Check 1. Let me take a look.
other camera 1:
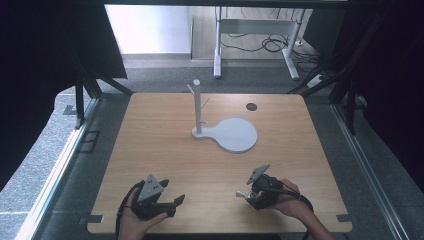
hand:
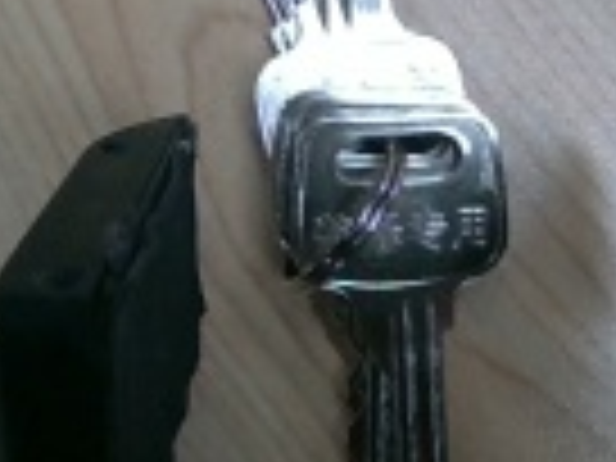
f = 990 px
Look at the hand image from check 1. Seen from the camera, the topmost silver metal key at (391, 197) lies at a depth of 0.109 m.
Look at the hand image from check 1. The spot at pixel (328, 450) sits 0.121 m from the camera.
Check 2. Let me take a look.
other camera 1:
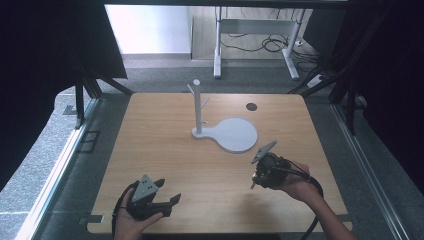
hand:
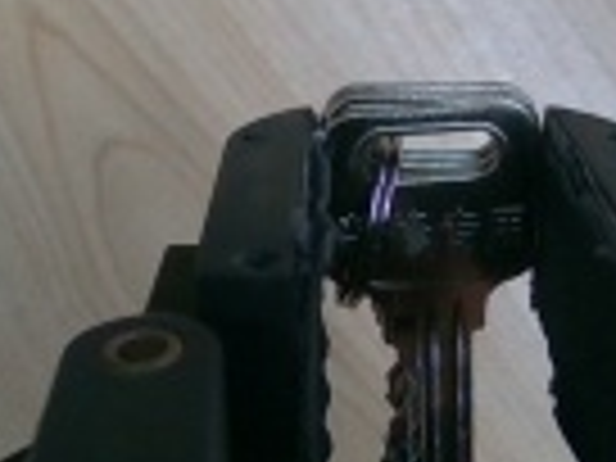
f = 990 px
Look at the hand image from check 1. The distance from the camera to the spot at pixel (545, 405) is 0.121 m.
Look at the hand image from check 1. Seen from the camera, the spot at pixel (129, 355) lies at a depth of 0.074 m.
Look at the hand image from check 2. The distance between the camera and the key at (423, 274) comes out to 0.101 m.
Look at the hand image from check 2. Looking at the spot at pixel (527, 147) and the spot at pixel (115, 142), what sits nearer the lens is the spot at pixel (527, 147).
